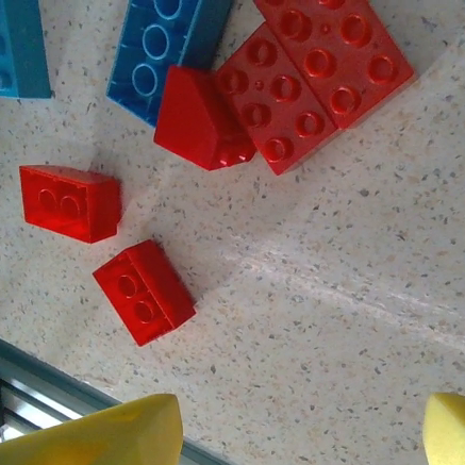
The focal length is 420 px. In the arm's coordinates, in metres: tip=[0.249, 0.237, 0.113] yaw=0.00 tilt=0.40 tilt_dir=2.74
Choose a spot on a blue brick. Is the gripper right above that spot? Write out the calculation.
Blue brick: at (167, 32)
Going straight down, the gripper lands at: (384, 270)
Gap right in the image ~ -0.086 m
Gap up in the image ~ 0.098 m
Image right, in the arm's axes = (cos(yaw), sin(yaw)) = (cos(0.00), sin(0.00)) = (1.000, 0.000)
Image up, in the arm's axes = (-sin(yaw), cos(yaw)) = (0.000, 1.000)
Move = gap right * image right + gap up * image up = -0.086 * (1.000, 0.000) + 0.098 * (0.000, 1.000) = (-0.086, 0.098) m
Target = tip + move = (0.249, 0.237) + (-0.086, 0.098) = (0.163, 0.335) m
Distance to move = sqrt((-0.086)**2 + 0.098**2) = 0.130 m
Lined up (within 0.02 m)? 0.130 >= 0.02, so no
